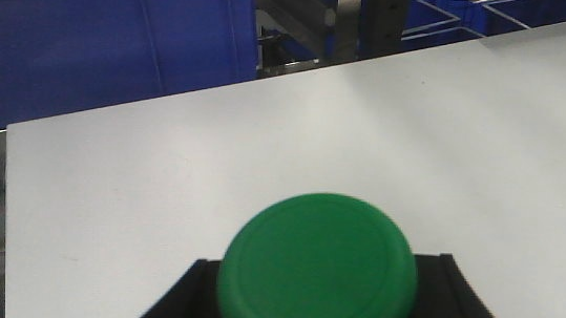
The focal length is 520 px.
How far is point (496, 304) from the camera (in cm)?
43.1
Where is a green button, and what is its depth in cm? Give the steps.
Pixel: (316, 282)
Opposite edges: (217, 283), (416, 283)
Size in pixels = 416 − 217 = 199 px
Actual size ≈ 3.7 cm
Distance from the camera = focal length × actual size / size in pixels = 520 × 3.7 / 199 = 9.7 cm
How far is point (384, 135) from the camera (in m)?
0.58
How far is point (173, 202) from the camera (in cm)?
49.4
